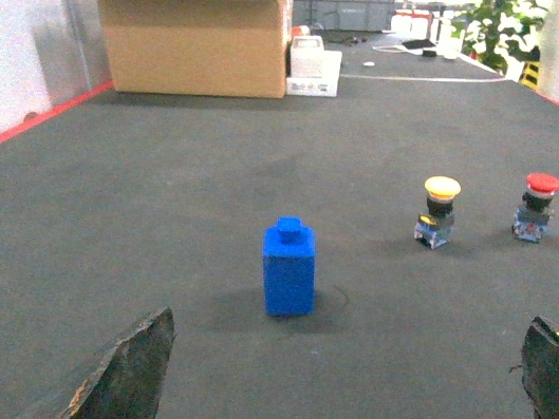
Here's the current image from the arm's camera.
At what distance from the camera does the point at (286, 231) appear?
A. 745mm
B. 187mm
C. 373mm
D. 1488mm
C.
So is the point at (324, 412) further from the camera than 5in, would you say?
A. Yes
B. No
A.
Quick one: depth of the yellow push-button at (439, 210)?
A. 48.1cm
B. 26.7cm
A.
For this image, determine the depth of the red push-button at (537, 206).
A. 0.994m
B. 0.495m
B.
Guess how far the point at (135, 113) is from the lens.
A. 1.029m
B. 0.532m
A.
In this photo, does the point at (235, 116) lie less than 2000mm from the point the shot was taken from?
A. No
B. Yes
B.
